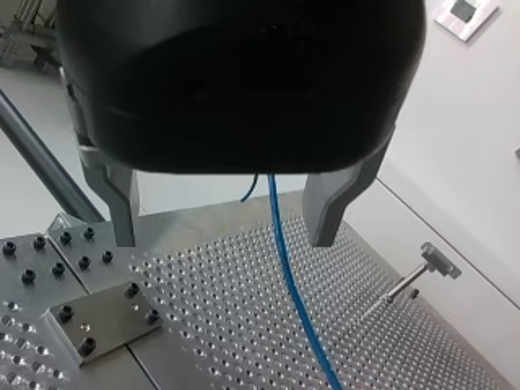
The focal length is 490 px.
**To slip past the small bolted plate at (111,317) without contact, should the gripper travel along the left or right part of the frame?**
right

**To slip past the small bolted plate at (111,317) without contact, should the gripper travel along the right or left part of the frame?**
right

